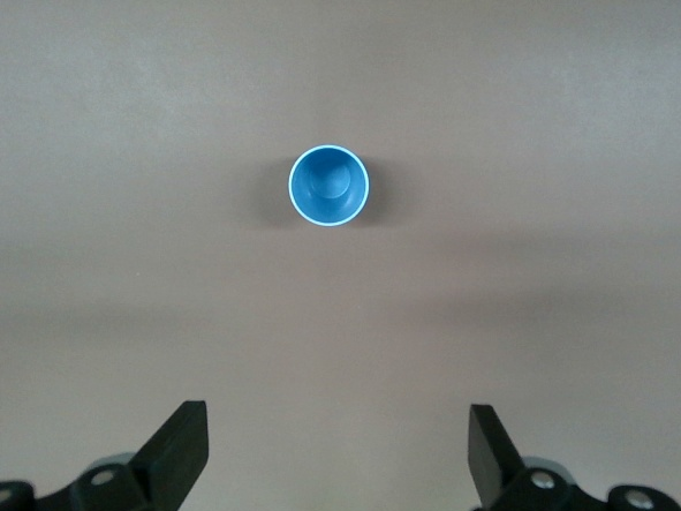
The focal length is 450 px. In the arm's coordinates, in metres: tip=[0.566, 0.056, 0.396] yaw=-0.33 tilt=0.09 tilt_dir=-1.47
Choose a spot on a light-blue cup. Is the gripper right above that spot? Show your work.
Light-blue cup: at (328, 179)
Spot straight below the gripper: (346, 234)
Offset right in the image ≈ -0.019 m
Offset up in the image ≈ 0.068 m
Image right, in the arm's axes = (cos(yaw), sin(yaw)) = (cos(-0.33), sin(-0.33)) = (0.946, -0.324)
Image up, in the arm's axes = (-sin(yaw), cos(yaw)) = (0.324, 0.946)
Move = offset right * image right + offset up * image up = -0.019 * (0.946, -0.324) + 0.068 * (0.324, 0.946) = (0.004, 0.070) m
Target = tip + move = (0.566, 0.056) + (0.004, 0.070) = (0.570, 0.126) m
Distance to move = sqrt(0.004^2 + 0.070^2) = 0.070 m
Lined up (within 0.02 m)? 0.070 >= 0.02, so no
